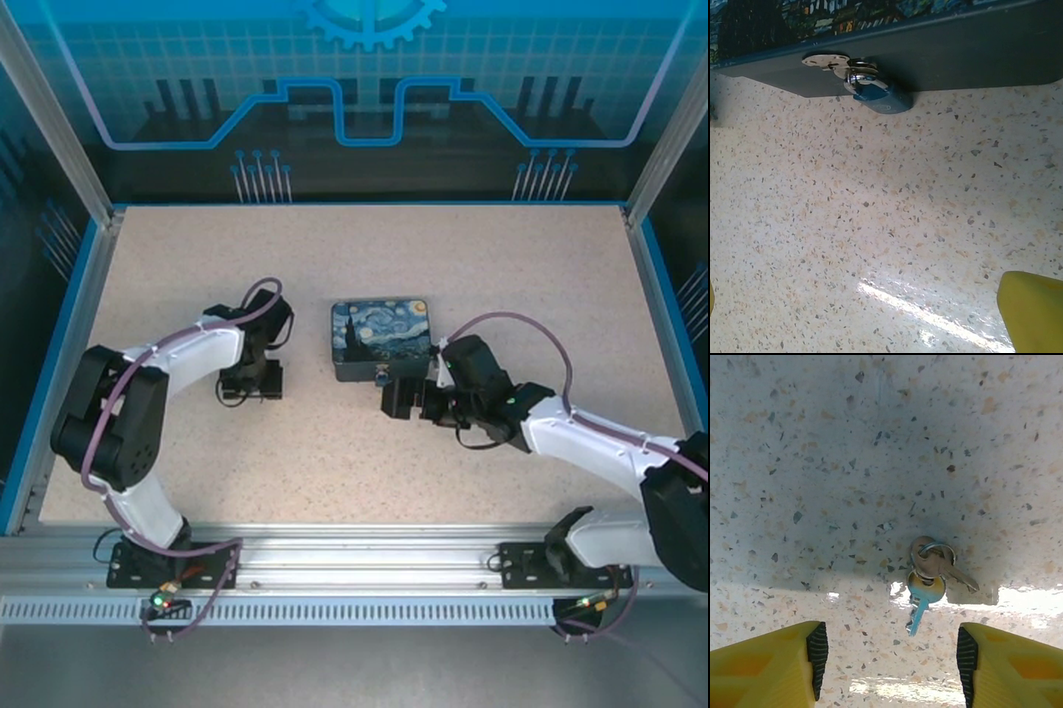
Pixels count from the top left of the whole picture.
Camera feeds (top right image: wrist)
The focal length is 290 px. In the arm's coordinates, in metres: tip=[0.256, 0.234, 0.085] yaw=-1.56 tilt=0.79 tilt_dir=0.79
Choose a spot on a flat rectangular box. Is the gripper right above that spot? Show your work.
Flat rectangular box: pixel (967, 51)
Going straight down, the gripper lands at: (936, 251)
Gap right in the picture ≈ 0.032 m
Gap up in the picture ≈ 0.081 m
Picture right, in the arm's axes = (cos(yaw), sin(yaw)) = (cos(-1.56), sin(-1.56)) = (0.011, -1.000)
Picture up, in the arm's axes = (-sin(yaw), cos(yaw)) = (1.000, 0.011)
Move = gap right * picture right + gap up * picture up = 0.032 * (0.011, -1.000) + 0.081 * (1.000, 0.011) = (0.081, -0.031) m
Target = tip + move = (0.256, 0.234) + (0.081, -0.031) = (0.337, 0.203) m
Length of the move = sqrt(0.081^2 + (-0.031)^2) = 0.087 m
Lined up (within 0.02 m)? 0.087 >= 0.02, so no
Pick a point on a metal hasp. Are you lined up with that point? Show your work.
Metal hasp: pixel (827, 60)
Going straight down, the gripper lands at: (936, 251)
Gap right in the picture ≈ -0.020 m
Gap up in the picture ≈ 0.085 m
Picture right, in the arm's axes = (cos(yaw), sin(yaw)) = (cos(-1.56), sin(-1.56)) = (0.011, -1.000)
Picture up, in the arm's axes = (-sin(yaw), cos(yaw)) = (1.000, 0.011)
Move = gap right * picture right + gap up * picture up = -0.020 * (0.011, -1.000) + 0.085 * (1.000, 0.011) = (0.085, 0.021) m
Target = tip + move = (0.256, 0.234) + (0.085, 0.021) = (0.341, 0.255) m
Length of the move = sqrt(0.085^2 + 0.021^2) = 0.088 m
Lined up (within 0.02 m)? 0.088 >= 0.02, so no
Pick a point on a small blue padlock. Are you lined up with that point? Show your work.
Small blue padlock: pixel (877, 95)
Going straight down, the gripper lands at: (936, 251)
Gap right in the picture ≈ -0.018 m
Gap up in the picture ≈ 0.081 m
Picture right, in the arm's axes = (cos(yaw), sin(yaw)) = (cos(-1.56), sin(-1.56)) = (0.011, -1.000)
Picture up, in the arm's axes = (-sin(yaw), cos(yaw)) = (1.000, 0.011)
Move = gap right * picture right + gap up * picture up = -0.018 * (0.011, -1.000) + 0.081 * (1.000, 0.011) = (0.081, 0.019) m
Target = tip + move = (0.256, 0.234) + (0.081, 0.019) = (0.337, 0.253) m
Length of the move = sqrt(0.081^2 + 0.019^2) = 0.083 m
Lined up (within 0.02 m)? 0.083 >= 0.02, so no
